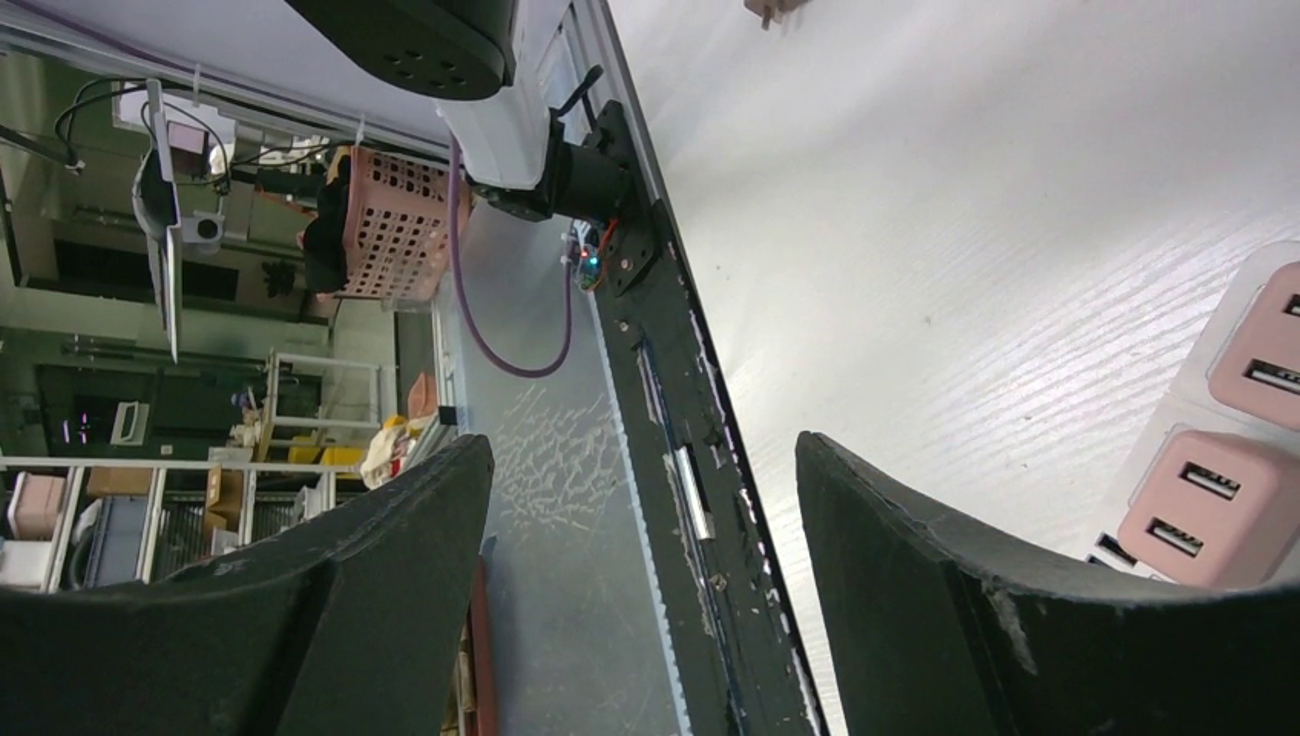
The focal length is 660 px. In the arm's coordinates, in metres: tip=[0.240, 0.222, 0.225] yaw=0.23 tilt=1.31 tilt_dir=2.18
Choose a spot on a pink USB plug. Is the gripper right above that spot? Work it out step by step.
Pink USB plug: pixel (1211, 522)
Where the gripper would land: (1073, 479)
Gap right in the image: about 0.064 m
Gap up in the image: about -0.017 m
Image right, in the arm's axes = (cos(yaw), sin(yaw)) = (cos(0.23), sin(0.23)) = (0.974, 0.228)
Image up, in the arm's axes = (-sin(yaw), cos(yaw)) = (-0.228, 0.974)
Move = gap right * image right + gap up * image up = 0.064 * (0.974, 0.228) + (-0.017) * (-0.228, 0.974) = (0.066, -0.002) m
New position = tip + move = (0.240, 0.222) + (0.066, -0.002) = (0.306, 0.220) m
Distance to move = sqrt(0.066^2 + (-0.002)^2) = 0.066 m
Lined up (within 0.02 m)? 0.066 >= 0.02, so no
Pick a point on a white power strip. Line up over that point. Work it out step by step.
White power strip: pixel (1188, 410)
Where the gripper would land: (1073, 479)
Gap right in the image: about 0.051 m
Gap up in the image: about 0.019 m
Image right, in the arm's axes = (cos(yaw), sin(yaw)) = (cos(0.23), sin(0.23)) = (0.974, 0.228)
Image up, in the arm's axes = (-sin(yaw), cos(yaw)) = (-0.228, 0.974)
Move = gap right * image right + gap up * image up = 0.051 * (0.974, 0.228) + 0.019 * (-0.228, 0.974) = (0.045, 0.030) m
New position = tip + move = (0.240, 0.222) + (0.045, 0.030) = (0.285, 0.252) m
Distance to move = sqrt(0.045^2 + 0.030^2) = 0.054 m
Already lined up (within 0.02 m)? 0.054 >= 0.02, so no
